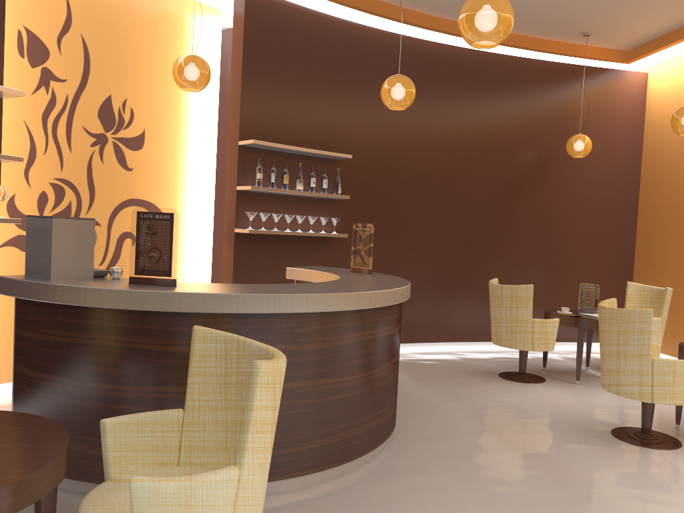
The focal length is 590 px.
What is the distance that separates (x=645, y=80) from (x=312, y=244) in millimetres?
5189

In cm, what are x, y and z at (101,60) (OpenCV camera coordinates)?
(-224, -182, 551)

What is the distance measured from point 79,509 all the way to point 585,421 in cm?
406

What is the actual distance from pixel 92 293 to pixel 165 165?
3.42 m

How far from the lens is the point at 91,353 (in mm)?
3008

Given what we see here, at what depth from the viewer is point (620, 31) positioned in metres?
7.08

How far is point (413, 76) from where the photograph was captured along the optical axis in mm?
7110

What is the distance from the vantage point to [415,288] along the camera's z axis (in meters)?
7.30

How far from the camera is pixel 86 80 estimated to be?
5412 mm

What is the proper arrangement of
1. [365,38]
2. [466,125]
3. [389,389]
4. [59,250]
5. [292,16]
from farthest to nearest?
[466,125] > [365,38] > [292,16] > [389,389] > [59,250]

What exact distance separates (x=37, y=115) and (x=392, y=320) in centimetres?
359

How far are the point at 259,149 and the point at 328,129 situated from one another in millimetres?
933

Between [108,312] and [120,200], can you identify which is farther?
[120,200]

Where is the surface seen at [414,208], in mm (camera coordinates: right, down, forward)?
(885, -583, 7232)

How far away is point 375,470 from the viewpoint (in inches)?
142

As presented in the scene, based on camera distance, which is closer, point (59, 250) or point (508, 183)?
point (59, 250)

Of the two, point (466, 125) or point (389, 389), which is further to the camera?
point (466, 125)

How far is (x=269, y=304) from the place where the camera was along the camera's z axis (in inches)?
120

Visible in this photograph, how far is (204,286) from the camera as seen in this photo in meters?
3.25

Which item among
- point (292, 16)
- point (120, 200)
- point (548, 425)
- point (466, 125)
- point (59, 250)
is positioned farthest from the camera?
point (466, 125)

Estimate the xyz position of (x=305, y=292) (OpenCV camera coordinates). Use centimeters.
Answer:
(-20, 19, 321)

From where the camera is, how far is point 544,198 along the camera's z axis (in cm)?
782

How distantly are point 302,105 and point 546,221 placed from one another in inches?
144
